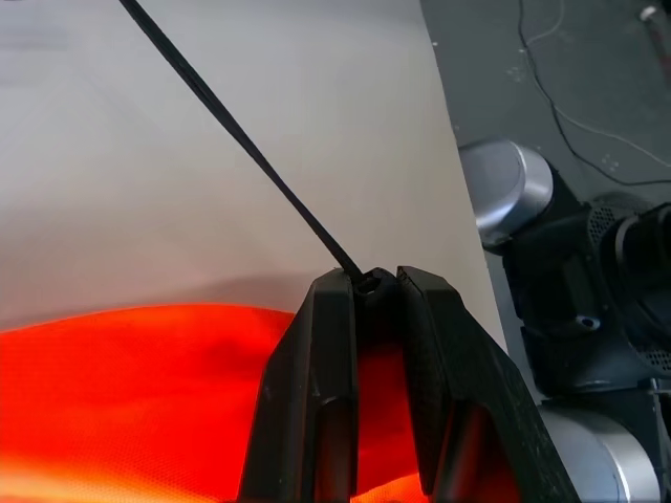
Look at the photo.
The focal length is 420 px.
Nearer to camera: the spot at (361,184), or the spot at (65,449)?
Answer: The spot at (65,449).
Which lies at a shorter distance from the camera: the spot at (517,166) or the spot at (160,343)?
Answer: The spot at (160,343).
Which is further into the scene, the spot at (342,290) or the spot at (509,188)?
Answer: The spot at (509,188).
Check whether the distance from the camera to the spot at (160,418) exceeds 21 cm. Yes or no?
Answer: No.
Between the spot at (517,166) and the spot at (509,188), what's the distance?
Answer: 2.1 cm.
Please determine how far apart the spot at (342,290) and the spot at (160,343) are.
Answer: 5.6 cm.
